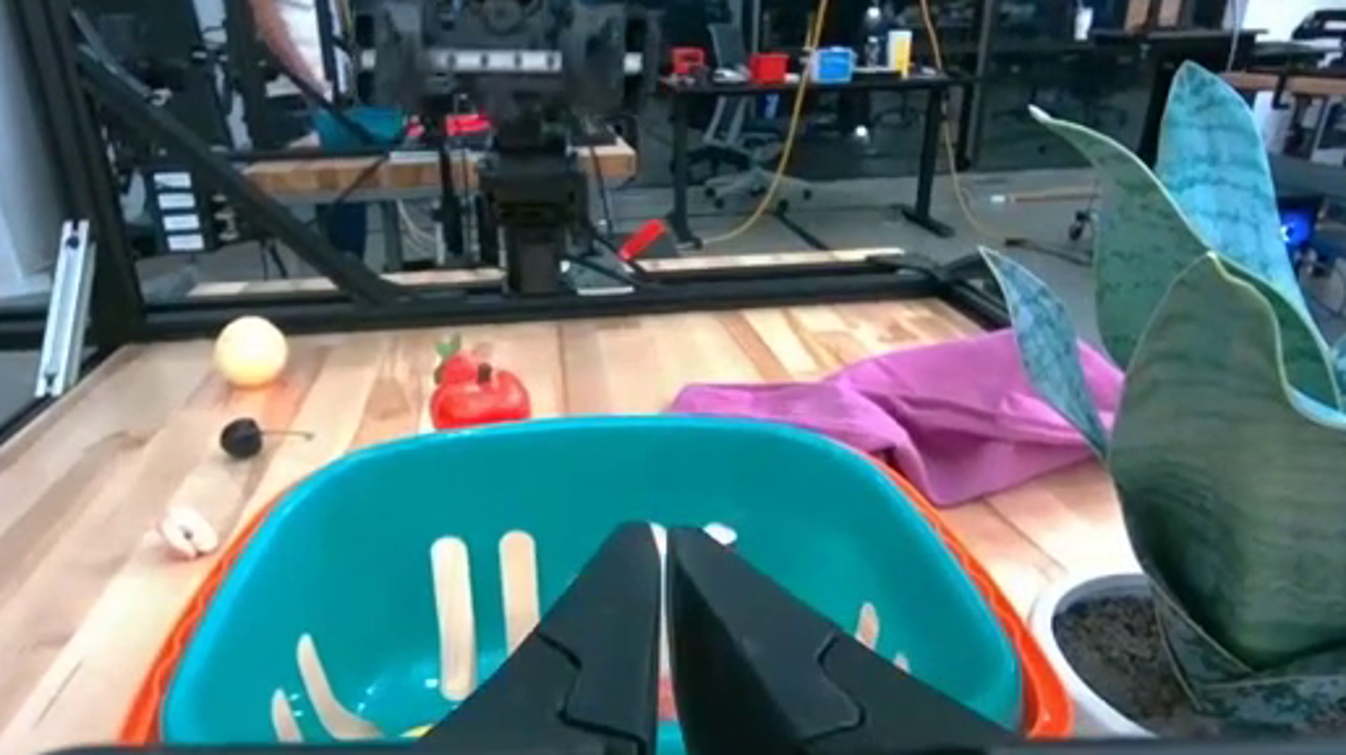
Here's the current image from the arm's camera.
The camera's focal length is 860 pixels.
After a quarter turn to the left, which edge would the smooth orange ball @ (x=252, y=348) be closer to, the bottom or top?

Bottom

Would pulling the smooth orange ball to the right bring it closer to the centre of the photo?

Yes

